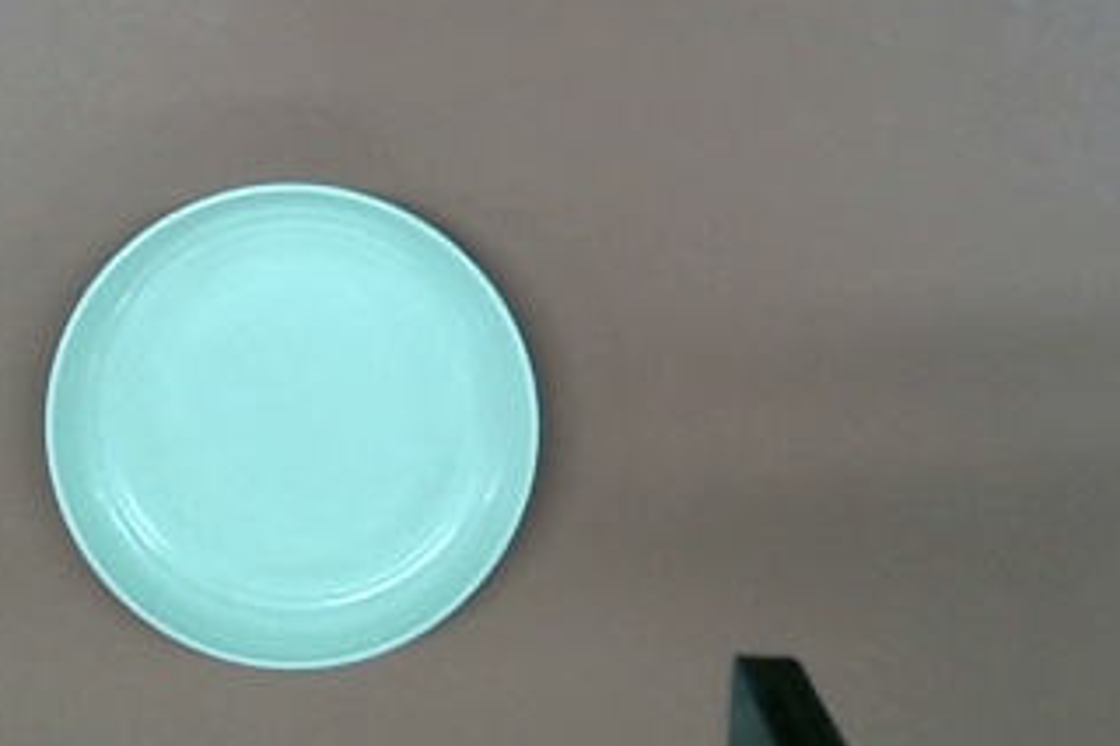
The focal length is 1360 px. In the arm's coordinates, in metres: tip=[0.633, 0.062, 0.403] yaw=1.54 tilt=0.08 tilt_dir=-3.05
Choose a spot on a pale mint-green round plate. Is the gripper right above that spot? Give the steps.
Pale mint-green round plate: at (295, 404)
Going straight down, the gripper lands at: (407, 302)
Error right in the picture ≈ -0.048 m
Error up in the picture ≈ -0.042 m
Picture right, in the arm's axes = (cos(yaw), sin(yaw)) = (cos(1.54), sin(1.54)) = (0.031, 1.000)
Picture up, in the arm's axes = (-sin(yaw), cos(yaw)) = (-1.000, 0.031)
Move = error right × picture right + error up × picture up = -0.048 × (0.031, 1.000) + (-0.042) × (-1.000, 0.031) = (0.041, -0.049) m
Goal = tip + move = (0.633, 0.062) + (0.041, -0.049) = (0.674, 0.013) m
Length of the move = √(0.041² + (-0.049)²) = 0.064 m
Lined up (within 0.02 m)? 0.064 ≥ 0.02, so no
